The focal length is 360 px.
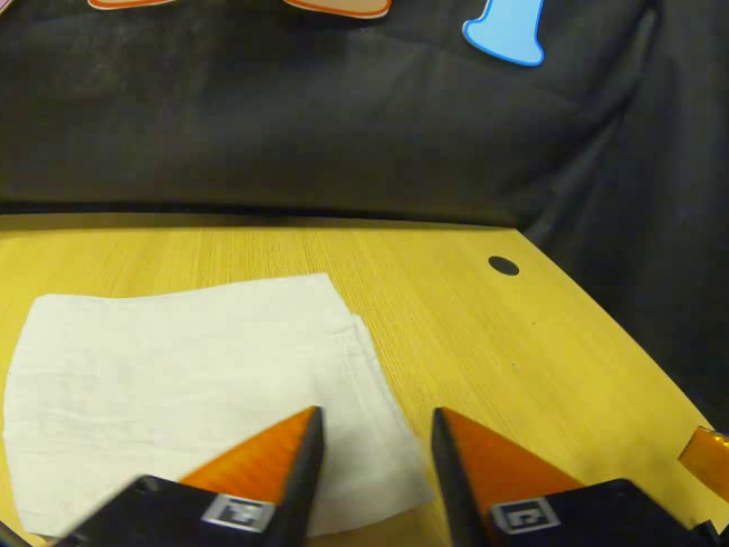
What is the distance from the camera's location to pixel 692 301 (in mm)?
488

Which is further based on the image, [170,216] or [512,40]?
[170,216]

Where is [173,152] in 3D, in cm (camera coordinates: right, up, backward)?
(-22.4, 15.6, -35.0)

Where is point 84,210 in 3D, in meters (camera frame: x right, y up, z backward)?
(-0.404, 0.097, -0.388)

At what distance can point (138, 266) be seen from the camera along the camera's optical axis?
0.373 metres

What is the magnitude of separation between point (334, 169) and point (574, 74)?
1.449ft

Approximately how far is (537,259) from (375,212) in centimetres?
30.5

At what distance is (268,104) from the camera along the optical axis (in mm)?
341

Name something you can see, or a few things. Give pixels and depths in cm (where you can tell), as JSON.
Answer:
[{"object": "trousers", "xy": [162, 394]}, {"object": "bench", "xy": [519, 349], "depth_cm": 38.1}]

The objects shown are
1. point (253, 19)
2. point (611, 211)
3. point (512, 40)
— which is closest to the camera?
point (253, 19)

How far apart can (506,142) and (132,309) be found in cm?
55.0

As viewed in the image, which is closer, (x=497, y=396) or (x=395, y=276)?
(x=497, y=396)

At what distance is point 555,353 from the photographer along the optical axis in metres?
0.385

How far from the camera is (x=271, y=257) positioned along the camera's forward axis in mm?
443

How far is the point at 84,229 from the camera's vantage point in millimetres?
391

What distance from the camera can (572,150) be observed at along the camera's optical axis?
1.759ft

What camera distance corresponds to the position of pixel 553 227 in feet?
2.156

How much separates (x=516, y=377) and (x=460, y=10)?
497 mm
